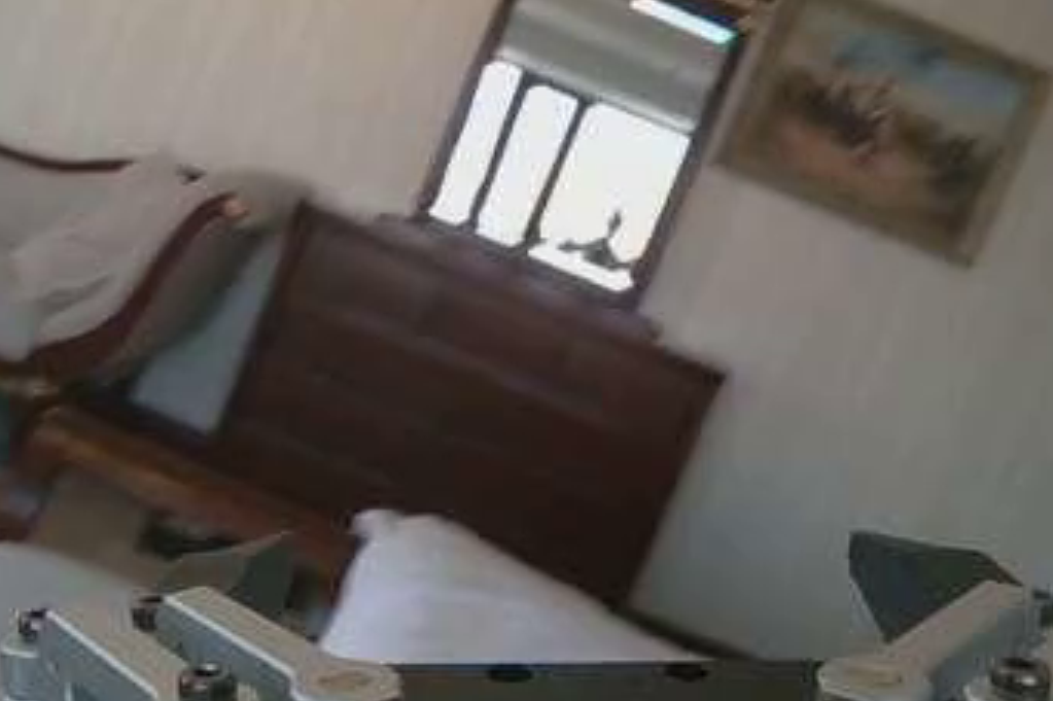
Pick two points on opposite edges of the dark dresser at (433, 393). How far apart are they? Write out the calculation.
Actual size ~ 111.4 cm
Endpoints: (259, 325), (670, 487)
Size in pixels = sqrt((670 - 259)**2 + (487 - 325)**2) = 442 px
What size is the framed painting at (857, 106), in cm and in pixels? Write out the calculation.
Actual size ~ 80.0 cm
Endpoints: (754, 63), (1014, 172)
Size in pixels = sqrt((1014 - 754)**2 + (172 - 63)**2) = 282 px
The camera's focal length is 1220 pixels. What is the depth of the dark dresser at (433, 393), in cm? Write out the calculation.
Depth = focal length * actual size / size in pixels = 1220 * 111.4 / 442 = 307.5 cm
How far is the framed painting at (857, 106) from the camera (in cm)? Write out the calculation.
Depth = focal length * actual size / size in pixels = 1220 * 80.0 / 282 = 346.1 cm
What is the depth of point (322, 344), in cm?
307.8
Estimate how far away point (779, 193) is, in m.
3.479
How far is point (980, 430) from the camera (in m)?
3.504
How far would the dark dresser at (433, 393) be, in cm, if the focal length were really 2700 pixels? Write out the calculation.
Depth = focal length * actual size / size in pixels = 2700 * 111.4 / 442 = 680.5 cm
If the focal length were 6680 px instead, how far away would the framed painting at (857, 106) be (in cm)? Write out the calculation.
Depth = focal length * actual size / size in pixels = 6680 * 80.0 / 282 = 1895.0 cm
